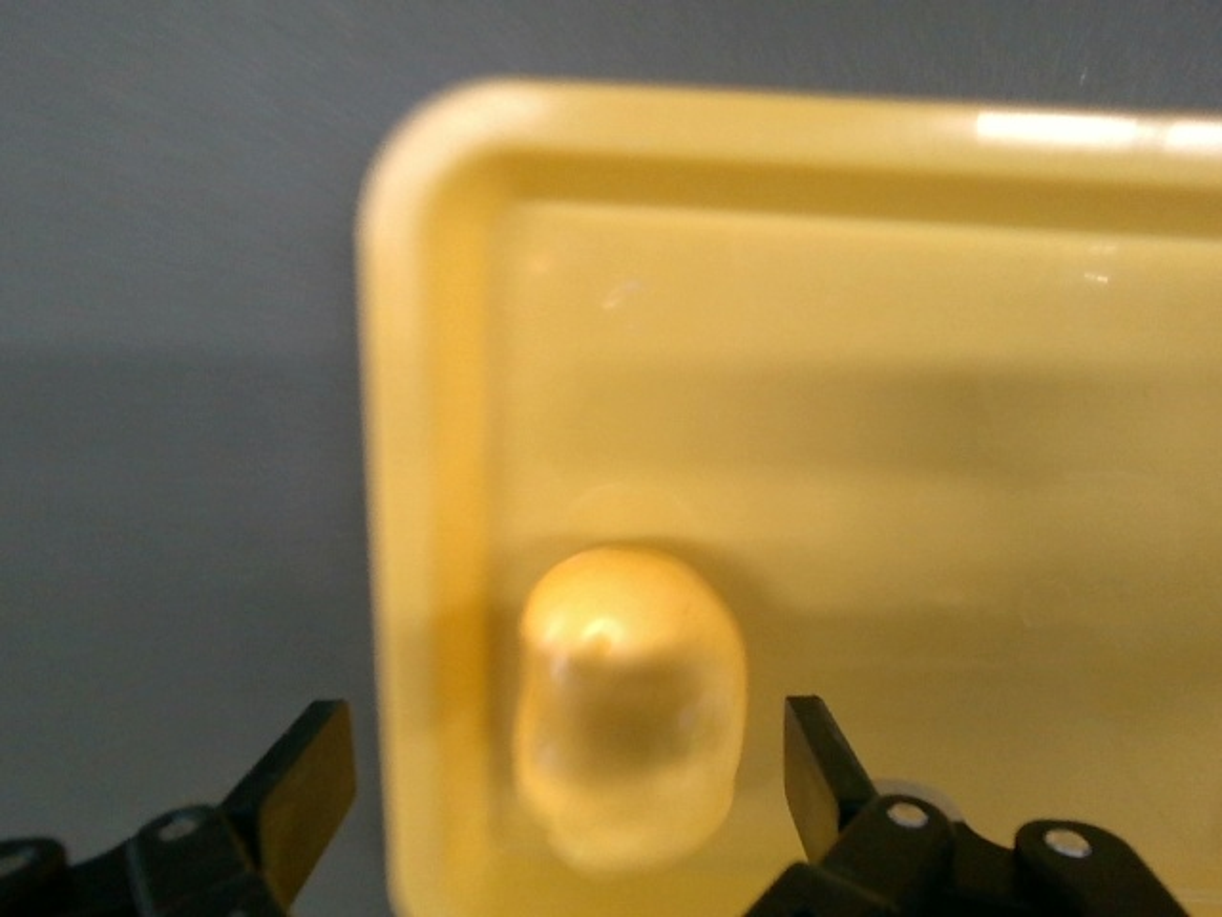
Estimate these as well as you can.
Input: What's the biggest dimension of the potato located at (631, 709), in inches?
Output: Approx. 3.5 inches.
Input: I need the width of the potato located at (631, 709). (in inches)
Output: Approx. 2.4 inches.
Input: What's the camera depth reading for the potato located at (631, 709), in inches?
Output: Approx. 7.3 inches.
